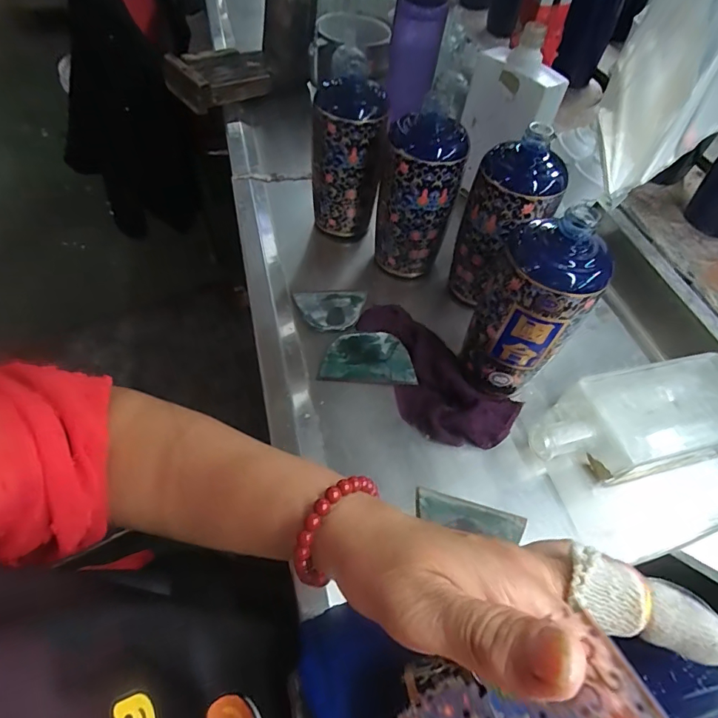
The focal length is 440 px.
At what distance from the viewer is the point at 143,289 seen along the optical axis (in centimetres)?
162.9

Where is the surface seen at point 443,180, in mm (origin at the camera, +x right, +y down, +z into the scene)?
(82, -174, 431)

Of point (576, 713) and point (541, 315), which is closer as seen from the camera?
point (576, 713)

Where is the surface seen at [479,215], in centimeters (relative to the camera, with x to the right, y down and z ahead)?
(11.7, -14.0, 43.1)

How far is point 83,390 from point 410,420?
26.8cm

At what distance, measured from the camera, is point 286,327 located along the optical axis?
0.685 meters

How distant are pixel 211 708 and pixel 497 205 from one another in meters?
0.433

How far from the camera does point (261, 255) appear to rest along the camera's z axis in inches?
25.92

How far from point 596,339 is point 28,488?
0.526 m

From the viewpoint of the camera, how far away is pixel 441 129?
0.420 metres

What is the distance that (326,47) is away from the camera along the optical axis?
735mm

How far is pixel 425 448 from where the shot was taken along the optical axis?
40.7 cm

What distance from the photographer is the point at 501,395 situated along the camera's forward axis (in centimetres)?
43.8

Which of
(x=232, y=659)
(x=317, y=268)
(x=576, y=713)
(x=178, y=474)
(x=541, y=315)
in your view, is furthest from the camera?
(x=317, y=268)

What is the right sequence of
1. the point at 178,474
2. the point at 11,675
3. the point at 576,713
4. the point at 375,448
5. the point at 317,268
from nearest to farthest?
1. the point at 576,713
2. the point at 11,675
3. the point at 178,474
4. the point at 375,448
5. the point at 317,268

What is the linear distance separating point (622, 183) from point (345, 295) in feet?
0.946

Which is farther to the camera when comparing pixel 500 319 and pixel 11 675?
pixel 500 319

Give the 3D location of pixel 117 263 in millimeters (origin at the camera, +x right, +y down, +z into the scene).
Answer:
(-842, -331, 1544)

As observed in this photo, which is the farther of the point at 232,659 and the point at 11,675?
the point at 232,659

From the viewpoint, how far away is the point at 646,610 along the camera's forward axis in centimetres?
17.8

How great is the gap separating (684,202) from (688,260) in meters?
0.144

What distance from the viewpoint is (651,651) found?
0.220m

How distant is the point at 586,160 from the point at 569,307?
340mm
